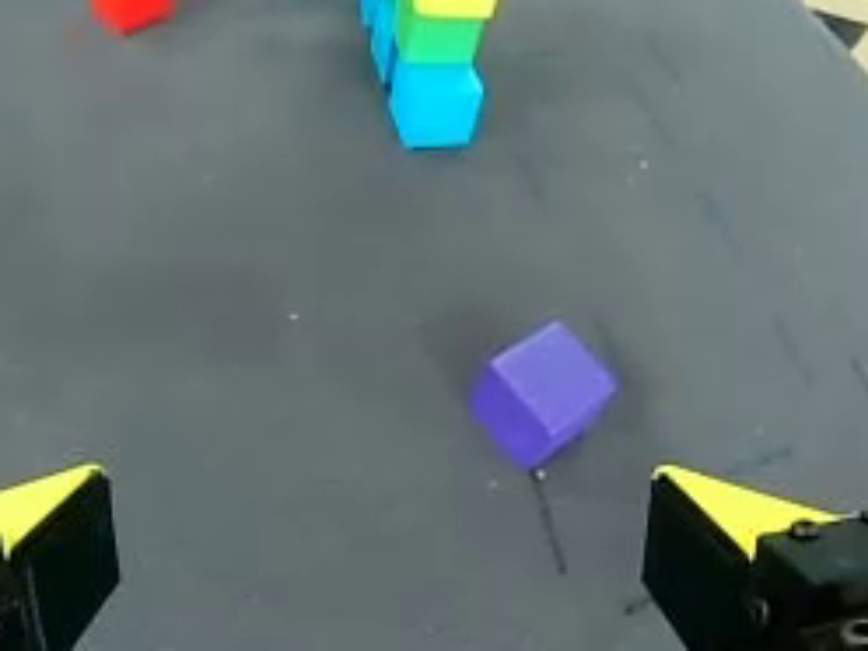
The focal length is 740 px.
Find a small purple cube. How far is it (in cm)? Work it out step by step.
Location: (544, 386)
Endpoints: (495, 438), (587, 346)
Size in the image = √((587 − 495)² + (438 − 346)²) = 130 px
True size ≈ 4.0 cm
Depth = focal length × true size ÷ size in the image = 740 × 4.0 ÷ 130 = 22.8 cm
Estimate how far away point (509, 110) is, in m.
0.341
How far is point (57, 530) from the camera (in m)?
0.082
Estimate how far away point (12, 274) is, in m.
0.243
